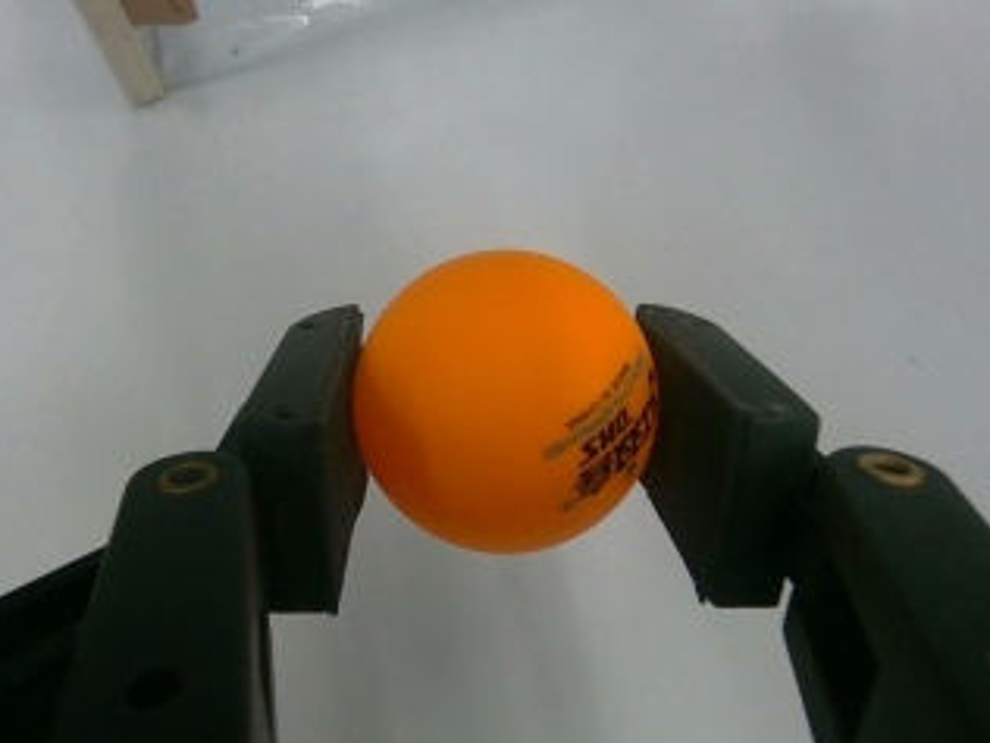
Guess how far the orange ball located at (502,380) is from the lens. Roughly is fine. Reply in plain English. 86mm or so.
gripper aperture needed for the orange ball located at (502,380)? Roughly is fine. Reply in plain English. 41mm or so.
